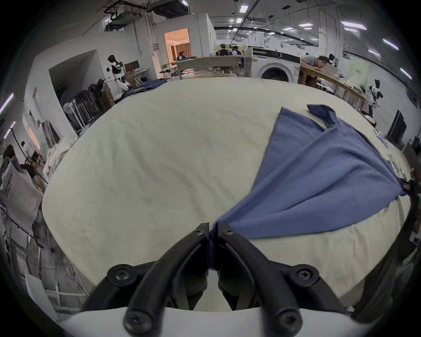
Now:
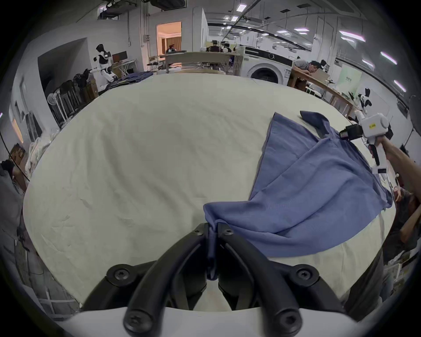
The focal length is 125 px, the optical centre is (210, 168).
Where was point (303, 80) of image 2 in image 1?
[314, 77]
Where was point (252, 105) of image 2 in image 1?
[261, 103]
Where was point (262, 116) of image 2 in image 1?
[270, 111]
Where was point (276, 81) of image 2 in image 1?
[286, 79]
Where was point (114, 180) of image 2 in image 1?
[138, 170]
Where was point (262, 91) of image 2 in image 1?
[271, 89]
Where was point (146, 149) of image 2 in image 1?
[166, 145]
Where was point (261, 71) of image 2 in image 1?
[271, 71]
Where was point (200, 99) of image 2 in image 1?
[212, 101]
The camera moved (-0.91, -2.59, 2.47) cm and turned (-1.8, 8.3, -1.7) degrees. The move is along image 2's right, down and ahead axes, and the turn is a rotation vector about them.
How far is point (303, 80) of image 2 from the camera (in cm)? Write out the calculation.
In image 1: (314, 77)
Lens distortion: too large to triangulate
Depth by eye ≈ 140.6 cm
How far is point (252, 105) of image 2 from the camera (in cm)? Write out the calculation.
In image 1: (261, 103)
Lens distortion: too large to triangulate
Depth by eye ≈ 35.4 cm
